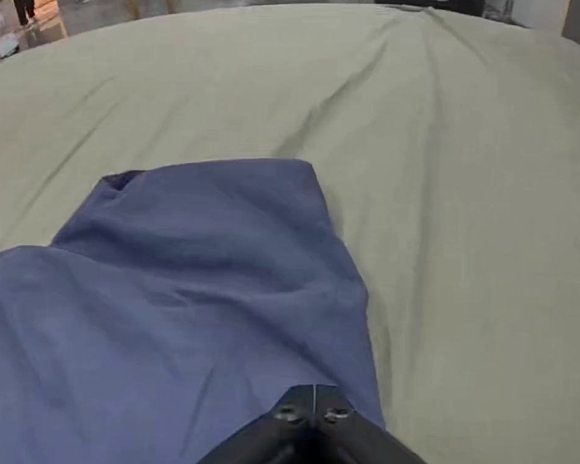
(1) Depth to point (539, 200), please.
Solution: 23.9 cm.
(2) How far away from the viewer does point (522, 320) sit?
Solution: 17.5 cm.
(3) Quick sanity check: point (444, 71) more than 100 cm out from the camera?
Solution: No.
